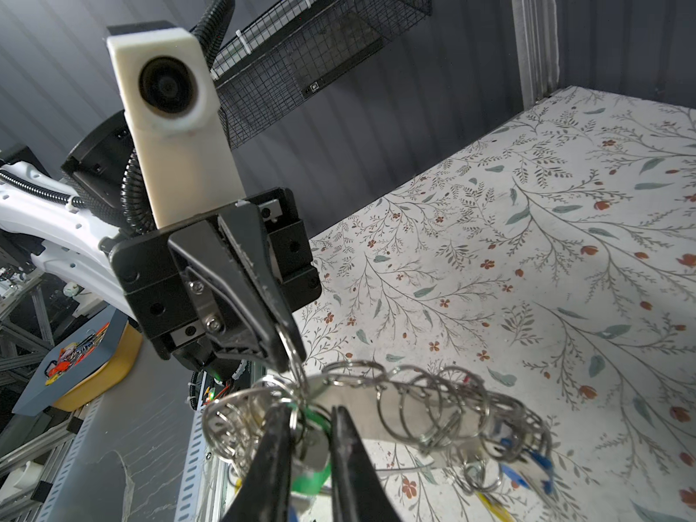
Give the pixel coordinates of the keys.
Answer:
[310, 479]

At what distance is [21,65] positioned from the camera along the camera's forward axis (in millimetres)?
435

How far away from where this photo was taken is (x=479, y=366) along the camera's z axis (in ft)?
1.16

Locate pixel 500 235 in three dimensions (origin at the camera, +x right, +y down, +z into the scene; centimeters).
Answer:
(21.8, -3.6, 46.0)

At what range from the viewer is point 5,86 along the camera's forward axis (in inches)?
17.46

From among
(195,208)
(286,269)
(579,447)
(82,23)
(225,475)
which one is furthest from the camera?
(82,23)

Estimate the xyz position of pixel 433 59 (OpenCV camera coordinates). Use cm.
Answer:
(16.8, -38.3, 61.0)

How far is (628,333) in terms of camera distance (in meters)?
0.32

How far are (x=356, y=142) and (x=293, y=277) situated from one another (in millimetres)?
551

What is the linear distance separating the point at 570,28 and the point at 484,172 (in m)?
0.29

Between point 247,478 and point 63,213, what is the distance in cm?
34.7

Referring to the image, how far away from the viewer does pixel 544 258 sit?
0.41 meters

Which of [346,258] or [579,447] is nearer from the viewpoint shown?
[579,447]

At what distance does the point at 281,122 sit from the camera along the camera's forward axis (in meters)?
0.60

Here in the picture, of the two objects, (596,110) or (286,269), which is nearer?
(286,269)

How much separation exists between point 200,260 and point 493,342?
0.35 meters

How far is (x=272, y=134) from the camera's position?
0.60 metres

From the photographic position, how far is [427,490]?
299 mm
